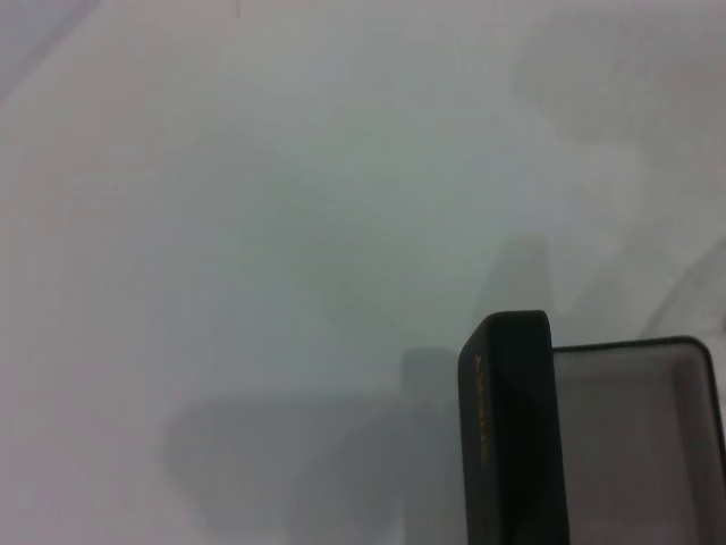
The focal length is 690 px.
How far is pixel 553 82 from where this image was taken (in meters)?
0.302

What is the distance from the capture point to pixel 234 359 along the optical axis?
29.2 centimetres

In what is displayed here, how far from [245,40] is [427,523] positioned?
238 millimetres

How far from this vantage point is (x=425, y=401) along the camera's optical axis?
0.271 m

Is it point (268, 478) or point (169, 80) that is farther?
point (169, 80)

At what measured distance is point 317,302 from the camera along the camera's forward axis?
29.3 centimetres

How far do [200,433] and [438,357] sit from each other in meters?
0.103

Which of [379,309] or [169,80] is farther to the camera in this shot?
[169,80]

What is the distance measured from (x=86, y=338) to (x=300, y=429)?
4.23 inches

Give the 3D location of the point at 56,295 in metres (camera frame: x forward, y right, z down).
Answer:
(0.319, -0.137, 0.009)

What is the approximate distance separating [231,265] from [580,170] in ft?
0.505

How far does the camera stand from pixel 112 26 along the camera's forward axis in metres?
0.359

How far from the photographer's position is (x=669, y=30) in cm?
29.8

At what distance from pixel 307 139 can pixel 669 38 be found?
162mm

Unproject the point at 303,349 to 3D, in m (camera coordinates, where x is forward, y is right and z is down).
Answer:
(0.287, -0.022, 0.030)

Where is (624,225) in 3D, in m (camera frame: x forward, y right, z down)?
(0.277, 0.107, -0.020)

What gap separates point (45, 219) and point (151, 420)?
0.115 meters

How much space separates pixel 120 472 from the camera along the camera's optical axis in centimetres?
28.6

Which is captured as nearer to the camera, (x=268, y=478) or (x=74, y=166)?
(x=268, y=478)

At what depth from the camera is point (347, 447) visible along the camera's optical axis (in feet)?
0.890

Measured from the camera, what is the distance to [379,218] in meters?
0.299
